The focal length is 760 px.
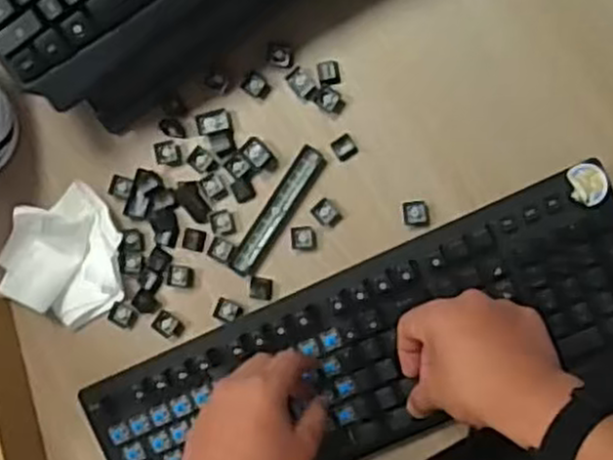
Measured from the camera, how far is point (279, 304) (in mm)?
602

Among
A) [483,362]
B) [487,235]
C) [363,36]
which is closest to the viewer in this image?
[483,362]

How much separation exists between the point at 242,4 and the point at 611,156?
31.2 centimetres

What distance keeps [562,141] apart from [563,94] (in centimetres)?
3.7

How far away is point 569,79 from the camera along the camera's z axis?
0.572 m

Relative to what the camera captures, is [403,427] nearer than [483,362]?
No

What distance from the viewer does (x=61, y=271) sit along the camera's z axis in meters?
0.653

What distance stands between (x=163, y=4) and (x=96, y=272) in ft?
0.753

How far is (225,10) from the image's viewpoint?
1.972ft

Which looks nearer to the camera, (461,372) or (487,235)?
(461,372)

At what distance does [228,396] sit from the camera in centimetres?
50.6

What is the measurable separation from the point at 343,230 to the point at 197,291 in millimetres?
132

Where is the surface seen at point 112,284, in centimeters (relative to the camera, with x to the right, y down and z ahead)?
(-15.9, 4.6, 65.3)

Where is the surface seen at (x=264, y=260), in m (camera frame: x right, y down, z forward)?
(-0.034, 0.025, 0.628)

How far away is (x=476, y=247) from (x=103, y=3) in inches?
12.48

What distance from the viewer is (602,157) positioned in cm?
56.6

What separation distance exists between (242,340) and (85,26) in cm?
25.4

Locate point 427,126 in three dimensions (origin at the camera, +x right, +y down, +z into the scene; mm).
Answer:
(99, -85, 614)

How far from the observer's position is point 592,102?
0.563m

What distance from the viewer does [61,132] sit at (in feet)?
2.215

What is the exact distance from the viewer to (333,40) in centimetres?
62.0

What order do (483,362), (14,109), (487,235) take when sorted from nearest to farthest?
(483,362), (487,235), (14,109)

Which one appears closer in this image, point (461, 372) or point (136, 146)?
point (461, 372)
